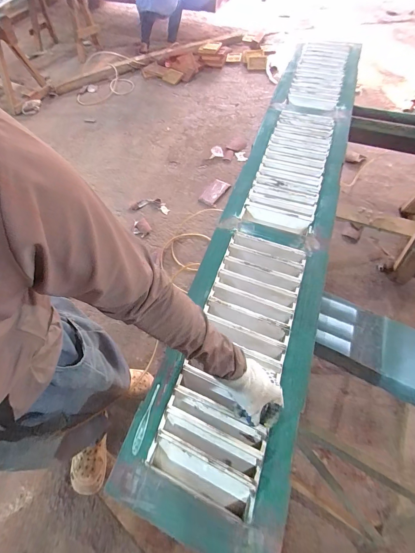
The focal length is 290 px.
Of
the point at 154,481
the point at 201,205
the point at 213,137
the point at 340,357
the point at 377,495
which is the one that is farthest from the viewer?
the point at 213,137

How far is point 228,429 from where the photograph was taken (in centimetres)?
57.7

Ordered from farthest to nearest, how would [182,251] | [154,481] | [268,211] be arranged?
[182,251] → [268,211] → [154,481]

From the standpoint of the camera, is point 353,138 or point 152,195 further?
point 152,195

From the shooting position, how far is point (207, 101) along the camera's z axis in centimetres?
223.3

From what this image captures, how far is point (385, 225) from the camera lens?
1.552 metres

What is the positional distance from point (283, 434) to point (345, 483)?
804 millimetres

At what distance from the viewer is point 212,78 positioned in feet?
7.795

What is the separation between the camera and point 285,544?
1073mm

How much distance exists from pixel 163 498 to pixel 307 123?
109.2 cm

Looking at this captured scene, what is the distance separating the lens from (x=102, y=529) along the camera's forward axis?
3.343 ft

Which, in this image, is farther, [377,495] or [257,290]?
[377,495]

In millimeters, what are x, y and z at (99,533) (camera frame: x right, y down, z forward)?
(-372, 825, 1012)

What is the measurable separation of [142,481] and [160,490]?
0.110 ft

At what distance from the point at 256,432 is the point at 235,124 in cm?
214.3

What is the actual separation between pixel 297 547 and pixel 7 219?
4.299 feet

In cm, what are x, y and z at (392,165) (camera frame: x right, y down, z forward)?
(114.9, -75.0, 197.4)

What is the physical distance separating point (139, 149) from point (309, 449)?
1.925 m

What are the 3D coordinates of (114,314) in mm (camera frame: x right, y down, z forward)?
(-124, 43, 363)

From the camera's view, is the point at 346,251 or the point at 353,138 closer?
the point at 353,138

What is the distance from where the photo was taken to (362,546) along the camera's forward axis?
1084 millimetres

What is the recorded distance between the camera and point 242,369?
0.467 m

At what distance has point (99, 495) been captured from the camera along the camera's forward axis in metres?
1.052
